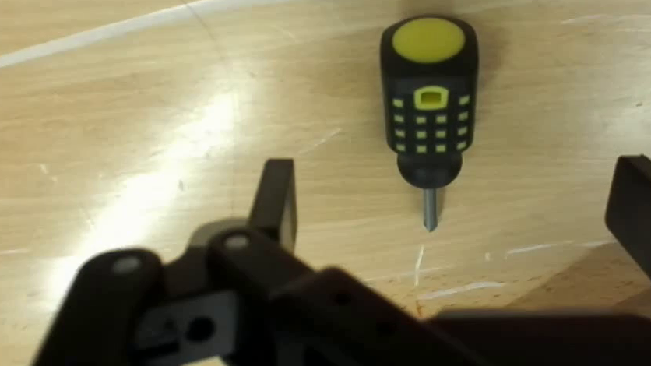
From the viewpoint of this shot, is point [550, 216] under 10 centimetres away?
no

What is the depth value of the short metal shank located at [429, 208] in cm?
23.1

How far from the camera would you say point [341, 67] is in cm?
20.3

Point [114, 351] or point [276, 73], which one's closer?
point [114, 351]

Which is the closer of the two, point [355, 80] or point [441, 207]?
point [355, 80]

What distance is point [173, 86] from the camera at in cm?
21.7

